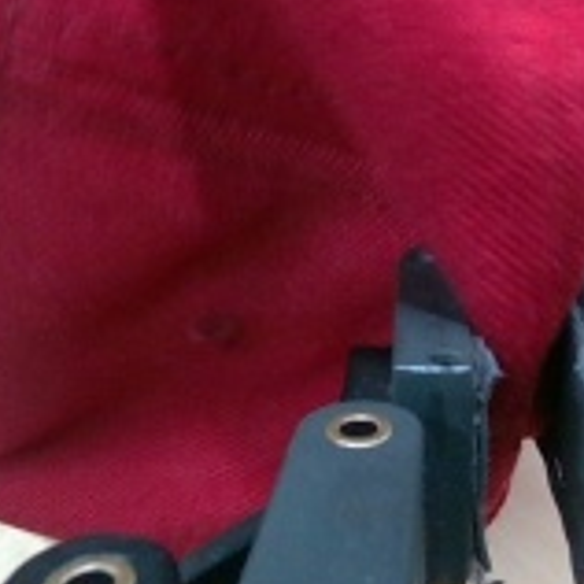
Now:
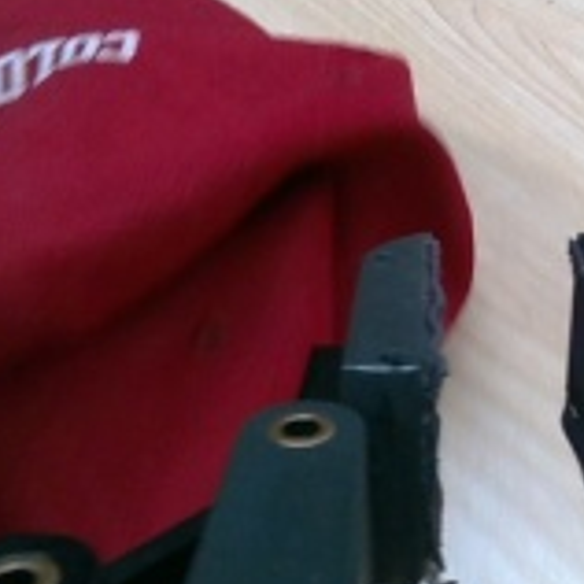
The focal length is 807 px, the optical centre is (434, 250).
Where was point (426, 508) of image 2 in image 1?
on the gripper
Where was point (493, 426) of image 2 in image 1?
out of view
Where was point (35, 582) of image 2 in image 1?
on the gripper
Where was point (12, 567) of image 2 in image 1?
on the gripper
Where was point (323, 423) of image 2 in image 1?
on the gripper
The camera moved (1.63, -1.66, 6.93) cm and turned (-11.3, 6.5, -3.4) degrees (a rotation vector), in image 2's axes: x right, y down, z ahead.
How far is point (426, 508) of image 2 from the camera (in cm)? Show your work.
In image 1: it moves with the camera, so can't triangulate
Estimated depth: about 7.8 cm
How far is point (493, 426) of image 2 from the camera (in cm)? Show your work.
In image 1: out of view, so can't triangulate
Estimated depth: about 19.2 cm
